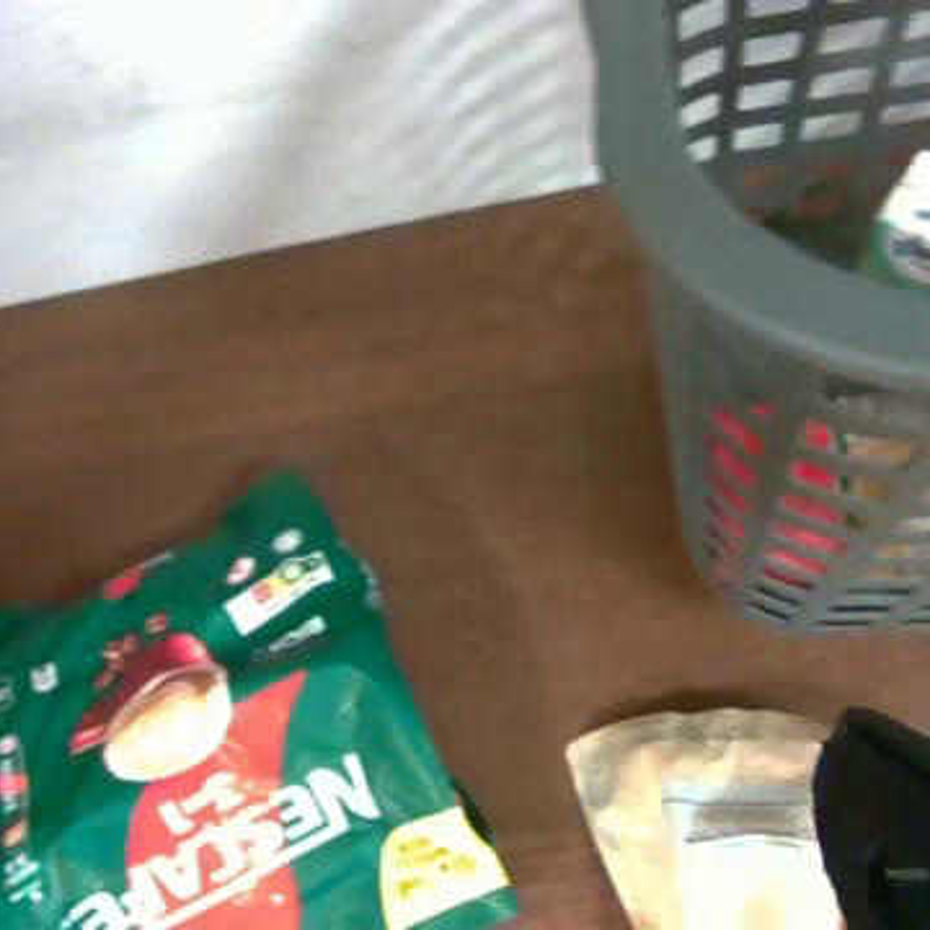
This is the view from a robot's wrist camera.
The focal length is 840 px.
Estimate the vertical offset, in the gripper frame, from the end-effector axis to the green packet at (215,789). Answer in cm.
19.2cm down
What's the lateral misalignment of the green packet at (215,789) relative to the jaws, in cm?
8.0cm left
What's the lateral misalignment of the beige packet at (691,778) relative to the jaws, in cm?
11.0cm right
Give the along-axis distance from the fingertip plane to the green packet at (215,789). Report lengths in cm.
About 17.3cm
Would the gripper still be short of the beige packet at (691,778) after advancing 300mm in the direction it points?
Nope
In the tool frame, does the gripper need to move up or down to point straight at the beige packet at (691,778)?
Down
